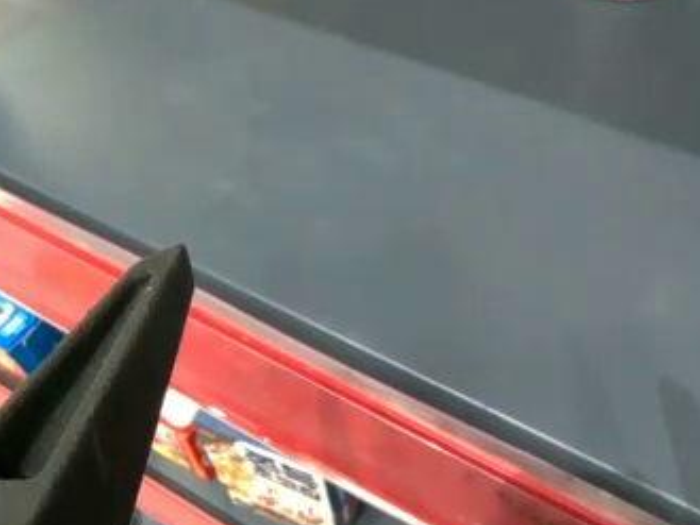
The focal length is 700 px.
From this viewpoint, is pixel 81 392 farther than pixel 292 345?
No

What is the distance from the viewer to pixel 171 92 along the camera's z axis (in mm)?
247

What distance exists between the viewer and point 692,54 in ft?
0.91

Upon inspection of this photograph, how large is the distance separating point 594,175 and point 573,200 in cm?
1.6

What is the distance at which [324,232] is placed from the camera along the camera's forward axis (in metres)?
0.21

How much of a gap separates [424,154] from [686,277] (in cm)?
8.9

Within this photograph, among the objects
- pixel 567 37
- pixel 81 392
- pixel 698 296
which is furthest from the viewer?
pixel 567 37

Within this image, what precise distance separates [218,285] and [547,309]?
92 mm

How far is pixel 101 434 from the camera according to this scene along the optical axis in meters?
0.09

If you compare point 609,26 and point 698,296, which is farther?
point 609,26

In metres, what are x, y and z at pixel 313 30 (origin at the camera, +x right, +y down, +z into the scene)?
(-0.013, -0.087, 0.270)

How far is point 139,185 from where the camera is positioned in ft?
0.73

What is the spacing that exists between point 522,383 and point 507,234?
50mm

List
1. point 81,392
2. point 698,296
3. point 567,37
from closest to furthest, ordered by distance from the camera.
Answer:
point 81,392 → point 698,296 → point 567,37

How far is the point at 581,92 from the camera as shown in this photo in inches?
10.04

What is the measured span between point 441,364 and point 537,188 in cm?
7.3

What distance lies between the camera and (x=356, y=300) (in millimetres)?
194

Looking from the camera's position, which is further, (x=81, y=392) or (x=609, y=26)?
(x=609, y=26)

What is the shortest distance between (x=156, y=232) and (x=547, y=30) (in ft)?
0.58

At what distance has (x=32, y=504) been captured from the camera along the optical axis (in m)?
0.07

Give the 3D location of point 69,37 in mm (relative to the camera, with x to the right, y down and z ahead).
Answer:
(-102, -82, 269)

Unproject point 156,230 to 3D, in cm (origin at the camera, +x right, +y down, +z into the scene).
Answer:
(-5.6, -0.9, 21.1)

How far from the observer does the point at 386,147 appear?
23.0 cm
